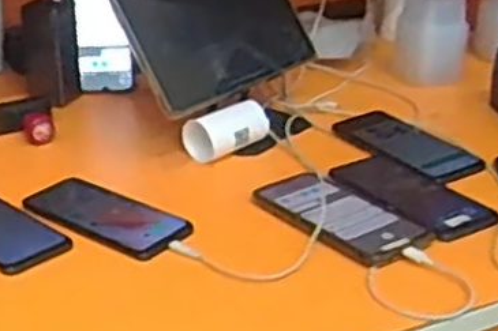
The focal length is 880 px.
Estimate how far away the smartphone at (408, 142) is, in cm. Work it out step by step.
Edge pixels: (343, 119), (473, 174)
Real size across the view ≈ 15.4 cm
Size in the image = sqrt((473 - 343)^2 + (174 - 119)^2) = 141 px
Depth = focal length * real size / size in the image = 880 * 15.4 / 141 = 96.1 cm
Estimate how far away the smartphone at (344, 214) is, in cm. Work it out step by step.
Edge pixels: (253, 192), (432, 238)
Real size across the view ≈ 17.1 cm
Size in the image = sqrt((432 - 253)^2 + (238 - 192)^2) = 185 px
Depth = focal length * real size / size in the image = 880 * 17.1 / 185 = 81.3 cm
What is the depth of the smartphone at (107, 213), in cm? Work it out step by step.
Edge pixels: (23, 201), (192, 231)
Real size across the view ≈ 16.6 cm
Size in the image = sqrt((192 - 23)^2 + (231 - 201)^2) = 172 px
Depth = focal length * real size / size in the image = 880 * 16.6 / 172 = 84.9 cm
